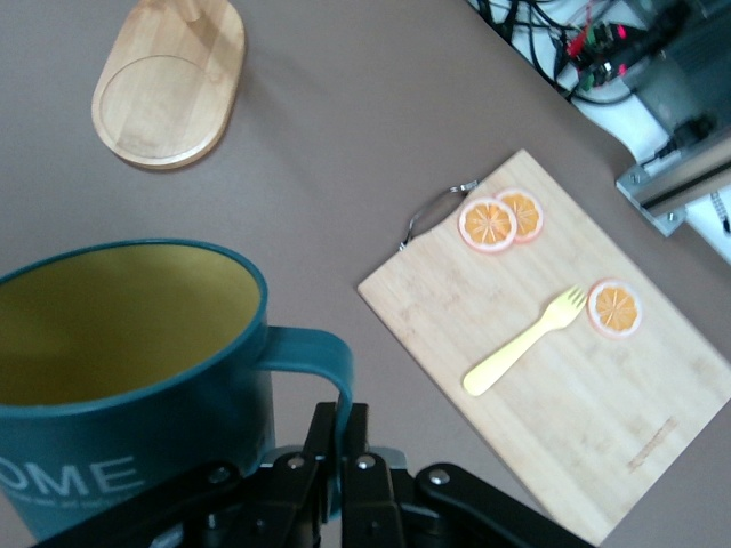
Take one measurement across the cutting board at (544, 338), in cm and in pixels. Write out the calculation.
Real size ≈ 32.4 cm
Endpoints: (438, 225), (666, 468)
Size in pixels = √((666 - 438)² + (468 - 225)²) = 333 px
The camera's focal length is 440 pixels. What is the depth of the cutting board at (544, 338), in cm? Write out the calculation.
Distance = focal length × real size / size in pixels = 440 × 32.4 / 333 = 42.8 cm
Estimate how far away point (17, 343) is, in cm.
13.8
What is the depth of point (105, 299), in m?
0.154
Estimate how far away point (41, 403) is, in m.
0.137
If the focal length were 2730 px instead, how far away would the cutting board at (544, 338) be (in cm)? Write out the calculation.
Distance = focal length × real size / size in pixels = 2730 × 32.4 / 333 = 265.6 cm
